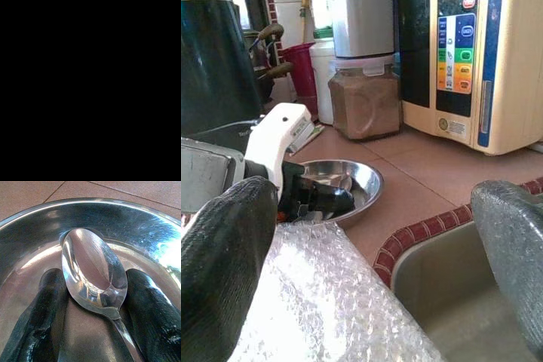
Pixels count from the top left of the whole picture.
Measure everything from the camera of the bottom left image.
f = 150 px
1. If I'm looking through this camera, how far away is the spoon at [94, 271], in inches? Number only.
3.9
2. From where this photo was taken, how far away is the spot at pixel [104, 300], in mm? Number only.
90
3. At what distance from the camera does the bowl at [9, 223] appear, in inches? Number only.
4.0
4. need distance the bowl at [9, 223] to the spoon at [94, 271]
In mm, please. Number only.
67
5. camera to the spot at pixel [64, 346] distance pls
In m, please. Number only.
0.085
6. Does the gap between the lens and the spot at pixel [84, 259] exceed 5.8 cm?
yes
